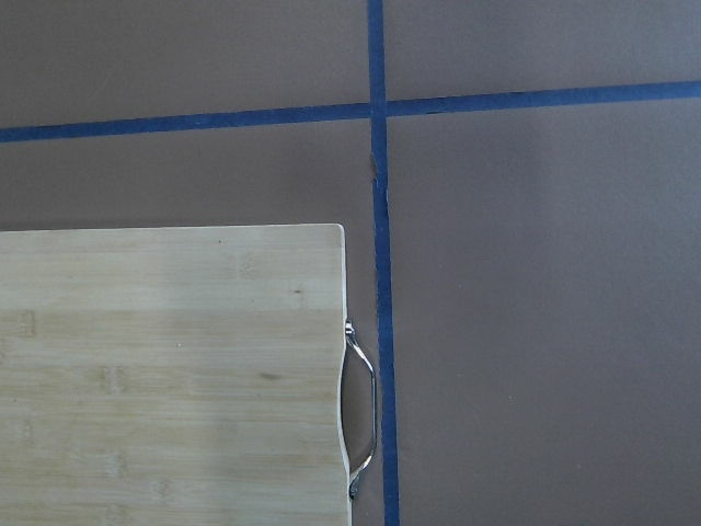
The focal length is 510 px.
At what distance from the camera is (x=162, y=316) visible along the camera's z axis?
0.341m

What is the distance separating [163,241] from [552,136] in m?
0.265

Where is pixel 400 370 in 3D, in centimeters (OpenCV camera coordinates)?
(3.2, 7.3, 33.9)

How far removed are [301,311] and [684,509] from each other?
10.91 inches

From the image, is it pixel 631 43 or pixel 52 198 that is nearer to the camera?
pixel 631 43

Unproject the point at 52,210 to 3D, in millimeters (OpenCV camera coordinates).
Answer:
(-213, -36, 359)

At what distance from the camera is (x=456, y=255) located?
334 millimetres

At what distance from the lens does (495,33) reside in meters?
0.328

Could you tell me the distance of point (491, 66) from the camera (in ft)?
1.078

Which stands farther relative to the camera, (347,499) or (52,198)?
(52,198)

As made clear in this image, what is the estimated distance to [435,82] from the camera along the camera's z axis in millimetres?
332

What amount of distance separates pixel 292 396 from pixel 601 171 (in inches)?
9.73

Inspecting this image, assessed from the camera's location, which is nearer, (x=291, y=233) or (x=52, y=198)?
(x=291, y=233)

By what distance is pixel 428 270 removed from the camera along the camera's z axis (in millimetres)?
336

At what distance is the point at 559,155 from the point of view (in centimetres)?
32.6

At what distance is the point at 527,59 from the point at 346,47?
11.8cm

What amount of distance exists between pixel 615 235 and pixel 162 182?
303 millimetres

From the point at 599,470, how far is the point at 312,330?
20.7 cm

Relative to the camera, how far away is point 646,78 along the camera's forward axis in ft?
1.048

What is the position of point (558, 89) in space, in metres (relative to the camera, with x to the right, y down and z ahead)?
(0.132, -0.110, 0.325)

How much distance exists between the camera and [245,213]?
1.136 feet
